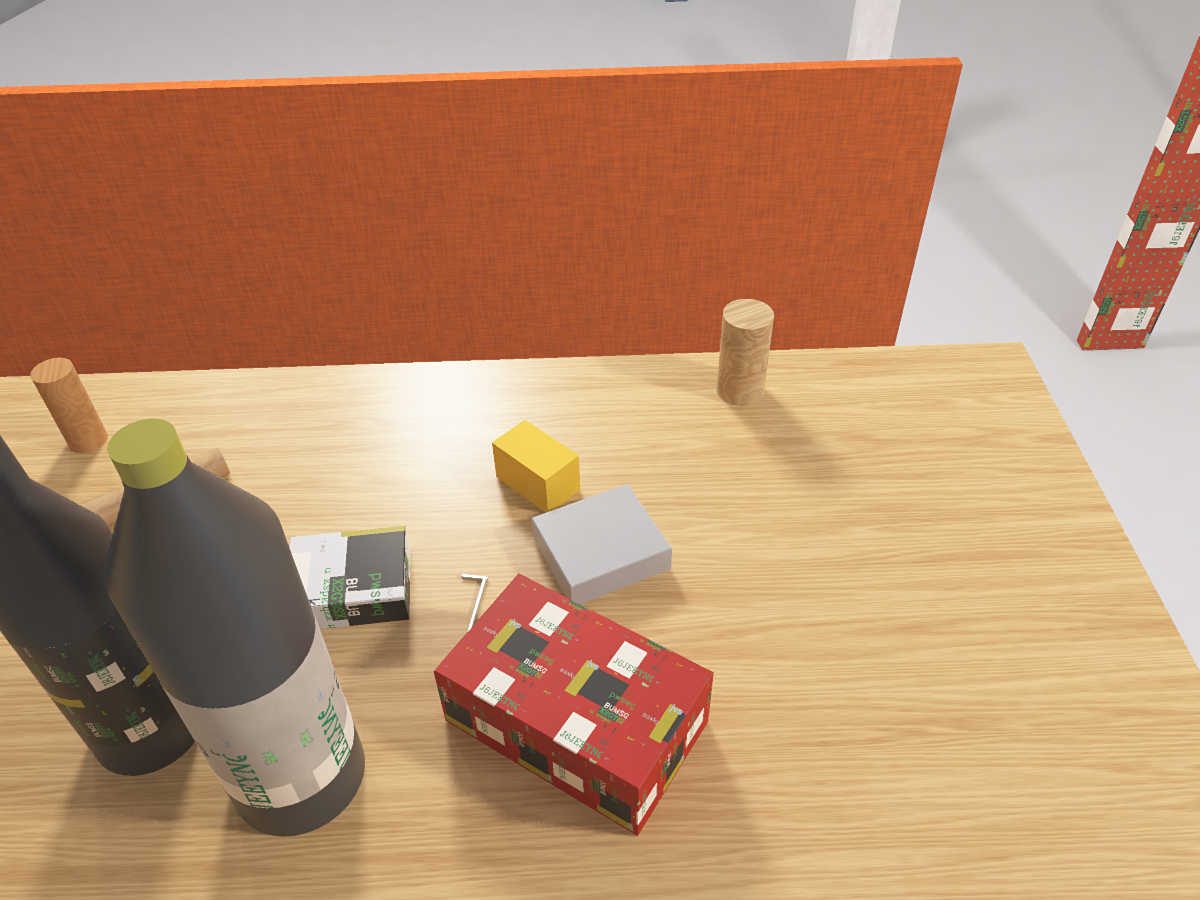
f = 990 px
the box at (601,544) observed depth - 30.4 inches
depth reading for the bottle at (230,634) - 19.4 inches
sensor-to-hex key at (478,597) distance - 30.2 inches
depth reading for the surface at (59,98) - 44.5 inches
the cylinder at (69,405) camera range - 33.7 inches
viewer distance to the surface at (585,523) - 31.1 inches
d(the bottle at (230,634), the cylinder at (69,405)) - 18.7 inches
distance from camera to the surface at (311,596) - 29.0 inches
